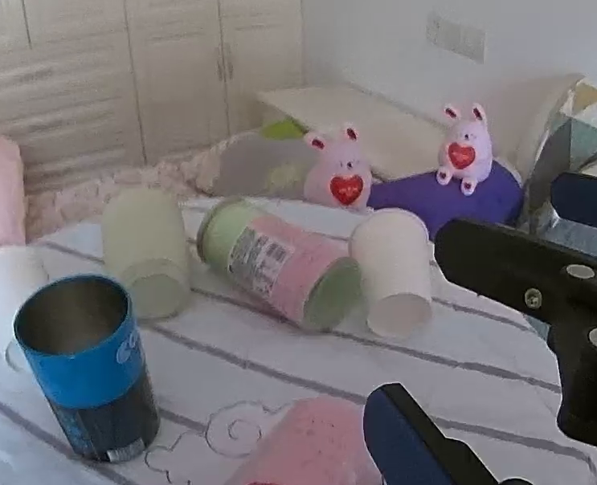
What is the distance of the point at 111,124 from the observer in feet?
6.347

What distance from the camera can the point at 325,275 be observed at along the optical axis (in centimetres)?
36.4

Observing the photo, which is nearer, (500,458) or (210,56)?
(500,458)

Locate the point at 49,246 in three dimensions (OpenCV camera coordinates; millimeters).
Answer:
(-259, 4, 471)

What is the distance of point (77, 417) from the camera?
0.241 meters

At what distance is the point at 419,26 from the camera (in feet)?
4.920

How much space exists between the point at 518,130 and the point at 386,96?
623 millimetres

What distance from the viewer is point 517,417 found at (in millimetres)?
321

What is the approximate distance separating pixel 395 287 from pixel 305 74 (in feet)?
6.665

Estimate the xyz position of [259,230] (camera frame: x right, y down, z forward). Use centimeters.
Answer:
(-3.1, -0.9, 40.0)

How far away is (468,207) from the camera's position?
91.9 cm

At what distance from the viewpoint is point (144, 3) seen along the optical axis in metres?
1.768

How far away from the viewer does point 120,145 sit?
199.8 centimetres

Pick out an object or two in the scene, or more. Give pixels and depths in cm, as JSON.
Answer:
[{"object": "pale green cup", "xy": [148, 252], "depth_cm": 37.4}, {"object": "blue metal cup", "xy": [87, 368], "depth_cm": 22.4}, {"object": "pink cup", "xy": [300, 477], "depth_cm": 22.1}]

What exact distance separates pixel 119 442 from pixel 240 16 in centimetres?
204.4

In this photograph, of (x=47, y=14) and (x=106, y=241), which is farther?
(x=47, y=14)

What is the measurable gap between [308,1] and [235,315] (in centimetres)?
197.0

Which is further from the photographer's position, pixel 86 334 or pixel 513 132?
pixel 513 132
